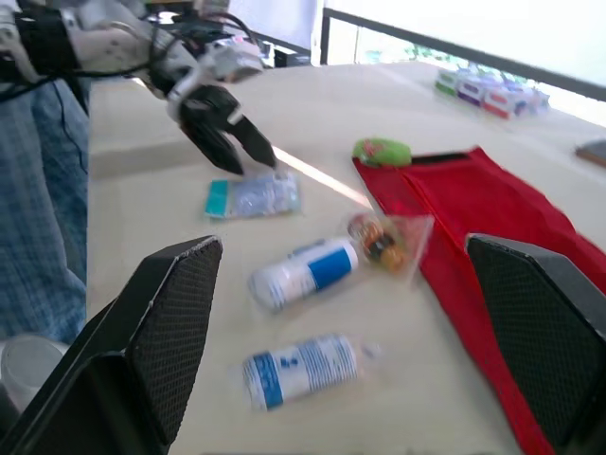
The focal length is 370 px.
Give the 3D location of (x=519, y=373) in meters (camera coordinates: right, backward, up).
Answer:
(0.046, -0.078, -0.031)

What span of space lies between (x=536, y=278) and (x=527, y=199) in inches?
15.44

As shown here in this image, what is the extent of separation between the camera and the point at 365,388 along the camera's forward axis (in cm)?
23.4

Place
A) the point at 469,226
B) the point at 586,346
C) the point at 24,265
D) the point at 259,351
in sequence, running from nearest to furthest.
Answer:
the point at 586,346, the point at 259,351, the point at 469,226, the point at 24,265

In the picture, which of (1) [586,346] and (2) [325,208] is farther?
(2) [325,208]

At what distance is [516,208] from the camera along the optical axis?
15.48 inches

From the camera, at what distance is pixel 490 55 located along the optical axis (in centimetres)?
89.7

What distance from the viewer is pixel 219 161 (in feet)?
1.354

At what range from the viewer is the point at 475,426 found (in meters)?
0.215

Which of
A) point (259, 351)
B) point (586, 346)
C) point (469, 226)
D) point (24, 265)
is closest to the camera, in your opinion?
point (586, 346)

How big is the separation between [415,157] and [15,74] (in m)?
0.446

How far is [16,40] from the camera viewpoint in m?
0.333

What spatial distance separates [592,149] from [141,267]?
633mm

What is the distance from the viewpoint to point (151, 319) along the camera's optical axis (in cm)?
6.2

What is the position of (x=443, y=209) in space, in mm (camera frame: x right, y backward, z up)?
(141, -378, 19)

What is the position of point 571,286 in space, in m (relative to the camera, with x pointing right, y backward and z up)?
(0.049, -0.067, -0.011)

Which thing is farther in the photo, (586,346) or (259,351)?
(259,351)

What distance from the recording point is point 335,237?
0.351 m

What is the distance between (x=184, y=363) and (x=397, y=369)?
0.202 meters

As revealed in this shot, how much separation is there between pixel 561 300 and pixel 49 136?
41.20 inches

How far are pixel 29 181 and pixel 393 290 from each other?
31.68 inches

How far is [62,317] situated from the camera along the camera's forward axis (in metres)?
0.909
